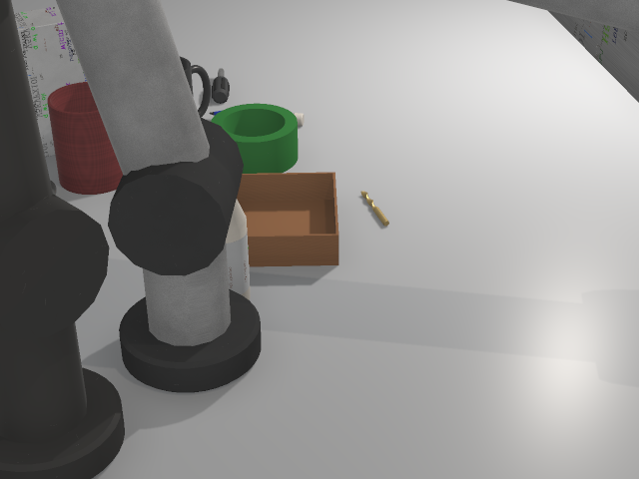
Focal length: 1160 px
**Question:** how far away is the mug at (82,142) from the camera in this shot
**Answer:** About 1.31 m

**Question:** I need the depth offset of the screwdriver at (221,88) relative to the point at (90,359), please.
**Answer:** About 0.46 m

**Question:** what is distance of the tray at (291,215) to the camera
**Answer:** About 1.30 m

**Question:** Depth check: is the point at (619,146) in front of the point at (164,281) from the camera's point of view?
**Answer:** No

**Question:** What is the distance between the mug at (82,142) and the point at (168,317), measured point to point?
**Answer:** About 0.36 m

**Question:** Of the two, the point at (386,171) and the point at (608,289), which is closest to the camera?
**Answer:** The point at (608,289)

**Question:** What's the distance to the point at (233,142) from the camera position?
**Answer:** About 1.03 m

